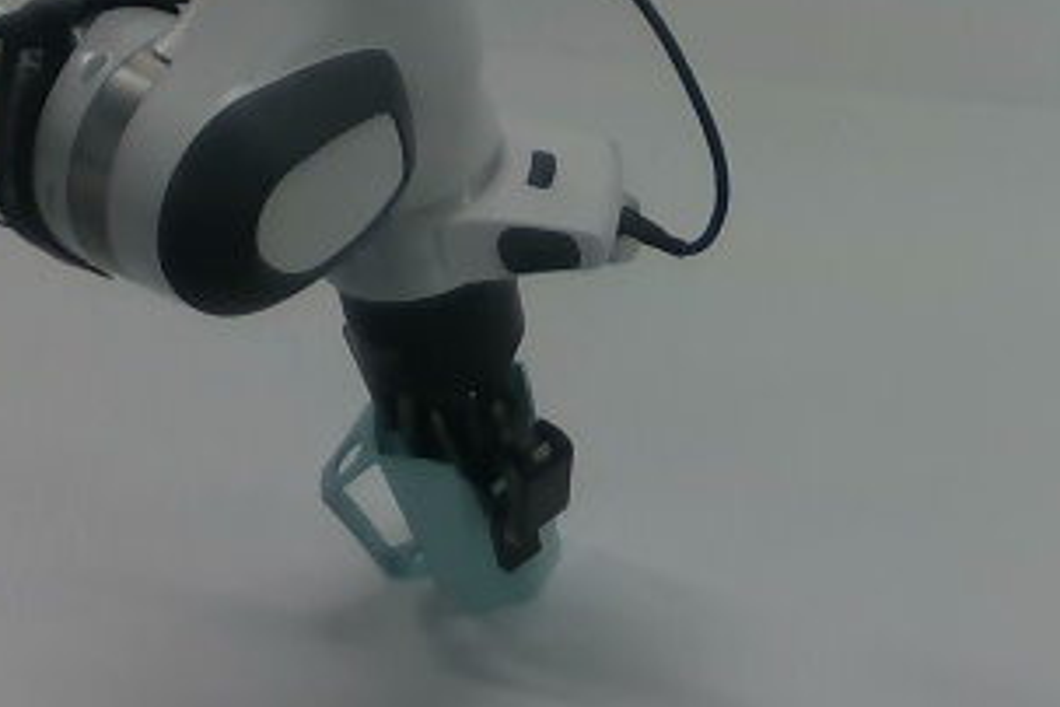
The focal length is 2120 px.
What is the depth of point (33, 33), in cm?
75.6
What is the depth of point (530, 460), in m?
0.884
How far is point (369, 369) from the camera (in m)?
0.888
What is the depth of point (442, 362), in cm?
87.2
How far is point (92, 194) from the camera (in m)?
0.724
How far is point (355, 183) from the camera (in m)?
0.748
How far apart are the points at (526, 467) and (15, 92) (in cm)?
26.5
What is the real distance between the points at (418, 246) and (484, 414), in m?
0.102
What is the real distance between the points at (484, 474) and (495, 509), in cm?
1.8
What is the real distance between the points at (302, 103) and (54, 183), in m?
0.092
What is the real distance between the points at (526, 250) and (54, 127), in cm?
19.1
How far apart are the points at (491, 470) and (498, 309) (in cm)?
8.9
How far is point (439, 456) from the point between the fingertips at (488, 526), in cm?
4.1
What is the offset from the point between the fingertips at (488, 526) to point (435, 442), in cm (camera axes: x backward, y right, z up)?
1.2, -2.3, 4.1
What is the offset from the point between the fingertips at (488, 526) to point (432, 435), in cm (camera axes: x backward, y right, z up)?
1.4, -2.4, 4.4
